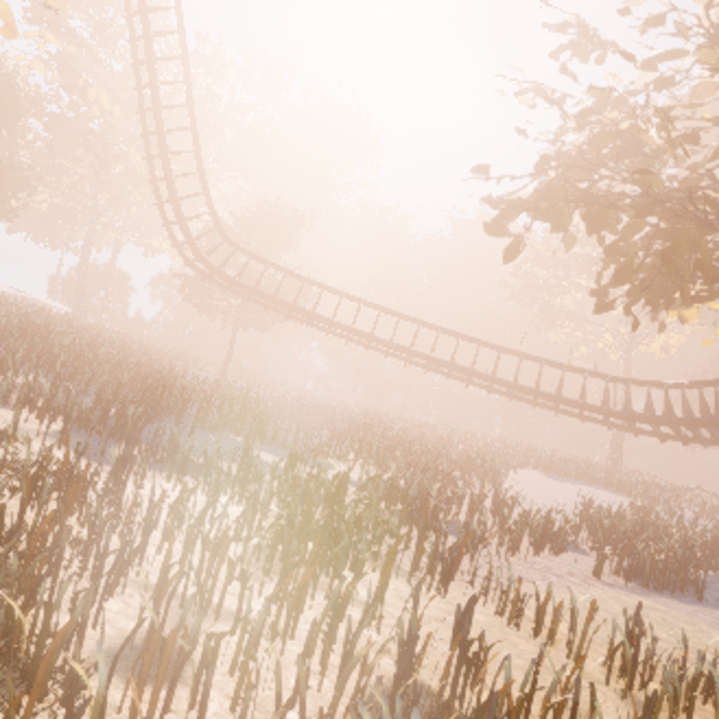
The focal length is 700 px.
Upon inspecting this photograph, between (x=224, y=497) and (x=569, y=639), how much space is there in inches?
299

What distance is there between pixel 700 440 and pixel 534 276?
24.0m

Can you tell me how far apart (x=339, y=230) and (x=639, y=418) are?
5042cm

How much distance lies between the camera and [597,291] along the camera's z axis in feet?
50.8

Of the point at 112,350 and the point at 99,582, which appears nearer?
the point at 99,582

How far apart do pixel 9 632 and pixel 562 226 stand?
1035 cm

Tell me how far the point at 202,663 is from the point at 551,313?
151ft

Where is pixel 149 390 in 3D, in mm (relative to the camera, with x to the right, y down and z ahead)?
(-7530, 978, 24664)

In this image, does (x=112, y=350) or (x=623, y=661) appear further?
(x=112, y=350)

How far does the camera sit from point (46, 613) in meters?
6.71

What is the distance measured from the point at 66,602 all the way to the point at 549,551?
42.8ft

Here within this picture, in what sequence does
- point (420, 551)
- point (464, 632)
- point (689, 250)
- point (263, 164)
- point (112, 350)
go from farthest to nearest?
1. point (263, 164)
2. point (112, 350)
3. point (420, 551)
4. point (689, 250)
5. point (464, 632)

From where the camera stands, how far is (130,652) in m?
8.22

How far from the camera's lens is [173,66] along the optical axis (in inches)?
2006

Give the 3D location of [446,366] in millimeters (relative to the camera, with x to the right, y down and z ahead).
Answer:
(3608, 124, 29943)

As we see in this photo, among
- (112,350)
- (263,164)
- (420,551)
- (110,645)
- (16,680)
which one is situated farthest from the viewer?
(263,164)

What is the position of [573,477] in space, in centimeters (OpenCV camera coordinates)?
(1268, 682, 4325)

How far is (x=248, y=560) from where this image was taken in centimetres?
1237

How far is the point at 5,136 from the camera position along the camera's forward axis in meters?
46.1

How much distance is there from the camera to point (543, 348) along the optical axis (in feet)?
237

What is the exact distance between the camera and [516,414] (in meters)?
71.2

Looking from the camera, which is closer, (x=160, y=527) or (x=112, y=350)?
(x=160, y=527)

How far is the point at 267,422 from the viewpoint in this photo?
24.9 m
